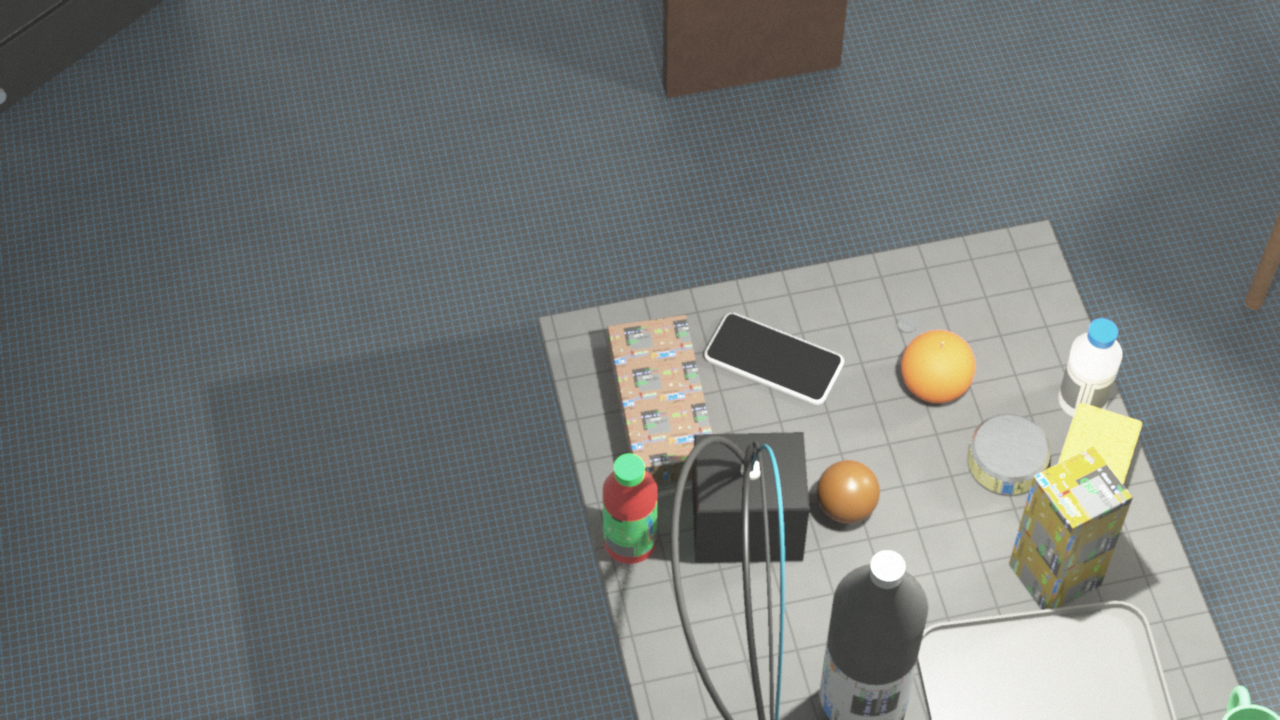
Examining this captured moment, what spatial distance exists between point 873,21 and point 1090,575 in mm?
1777

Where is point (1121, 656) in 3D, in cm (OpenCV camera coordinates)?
(49.1, 30.2, 230.7)

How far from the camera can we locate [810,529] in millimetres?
2392

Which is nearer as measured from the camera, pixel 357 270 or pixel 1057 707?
pixel 1057 707

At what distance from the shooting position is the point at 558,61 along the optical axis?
3.851 metres

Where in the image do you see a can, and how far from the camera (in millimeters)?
[1008, 453], 2402 millimeters

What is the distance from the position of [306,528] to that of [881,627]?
149.2 cm

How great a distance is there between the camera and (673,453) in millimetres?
2398

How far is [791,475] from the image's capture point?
2.299 metres

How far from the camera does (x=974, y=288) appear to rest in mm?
2561

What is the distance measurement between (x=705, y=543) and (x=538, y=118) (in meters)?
1.585

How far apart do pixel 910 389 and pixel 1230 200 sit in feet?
4.685

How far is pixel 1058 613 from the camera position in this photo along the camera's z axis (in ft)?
7.646

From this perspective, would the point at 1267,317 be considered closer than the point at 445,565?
No

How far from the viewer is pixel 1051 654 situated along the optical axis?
2308mm

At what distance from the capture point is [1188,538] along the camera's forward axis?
334.3 centimetres

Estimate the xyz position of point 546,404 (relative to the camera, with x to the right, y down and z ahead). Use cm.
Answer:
(-14.4, 6.8, 347.5)

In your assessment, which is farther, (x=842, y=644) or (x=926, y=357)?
(x=926, y=357)
